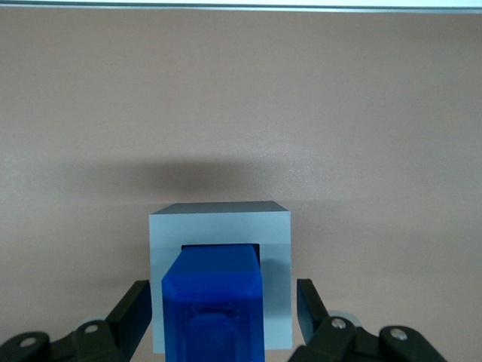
### Depth of the blue block at (213, 283) from the viewer? Measure in centimeters. Digits only.
13.2

### lateral delta fingertips to the blue block at (213, 283)
Measure in centimeters.
0.4 left

